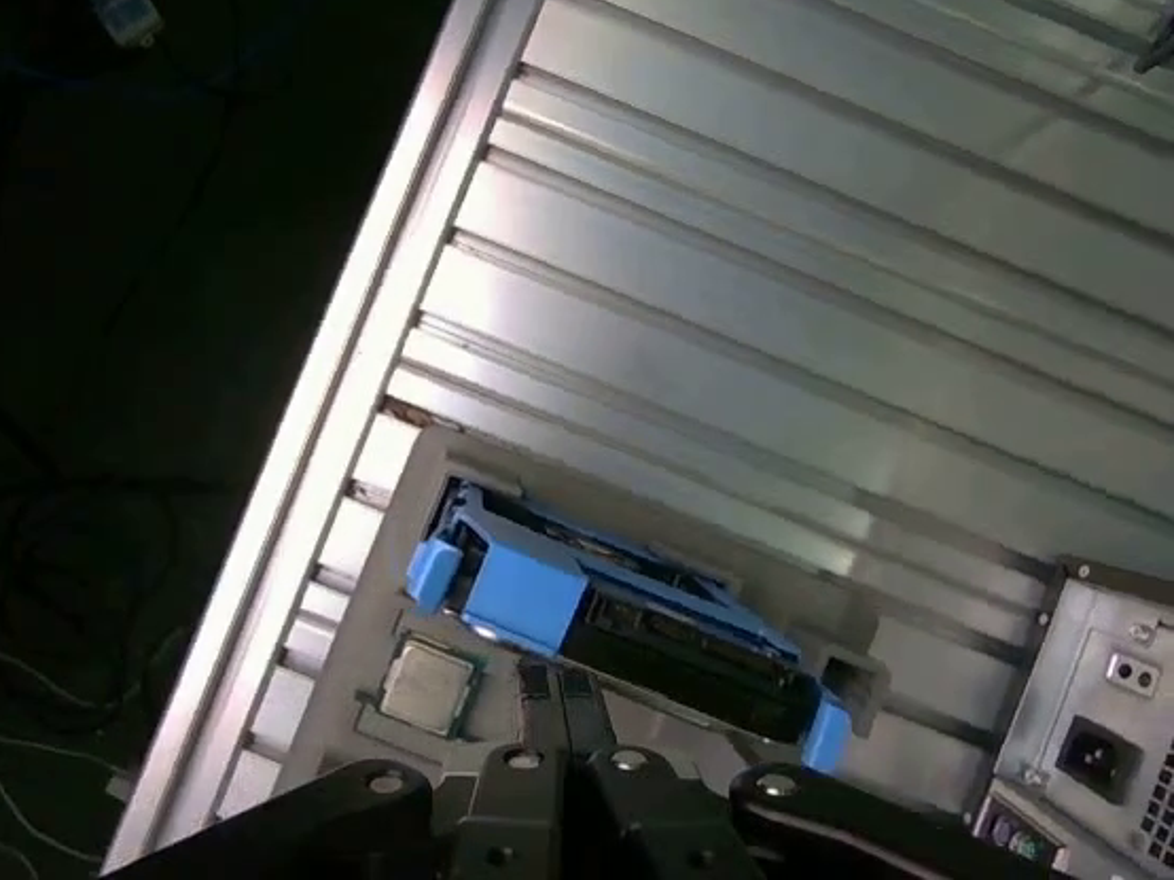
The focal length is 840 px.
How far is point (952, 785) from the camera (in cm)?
36.9
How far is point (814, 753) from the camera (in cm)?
20.5
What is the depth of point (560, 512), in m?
0.36
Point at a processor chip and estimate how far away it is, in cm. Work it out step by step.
Position in the image: (427, 683)
Opposite edges: (389, 671), (466, 702)
Apparent size = √((466 - 389)² + (702 - 671)²) = 83 px
True size ≈ 3.4 cm
Distance = focal length × true size / apparent size = 840 × 3.4 / 83 = 34.4 cm
